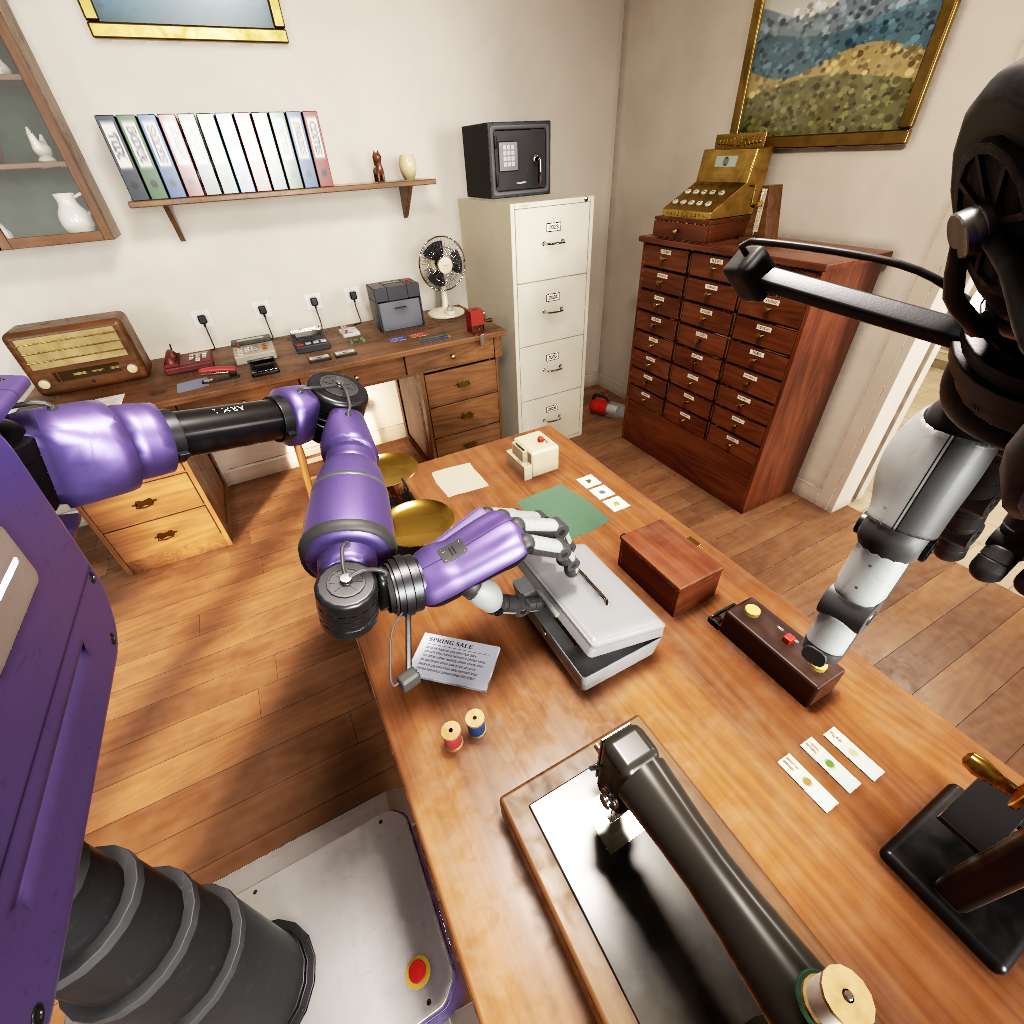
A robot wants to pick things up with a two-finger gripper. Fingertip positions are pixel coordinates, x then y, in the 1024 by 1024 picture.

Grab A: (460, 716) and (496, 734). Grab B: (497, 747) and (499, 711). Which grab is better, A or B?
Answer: A

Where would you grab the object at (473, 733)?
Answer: [[462, 720], [491, 735]]

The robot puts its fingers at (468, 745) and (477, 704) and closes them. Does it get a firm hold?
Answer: No

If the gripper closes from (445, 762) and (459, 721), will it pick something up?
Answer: No

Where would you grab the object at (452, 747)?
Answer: [[436, 744], [469, 745]]

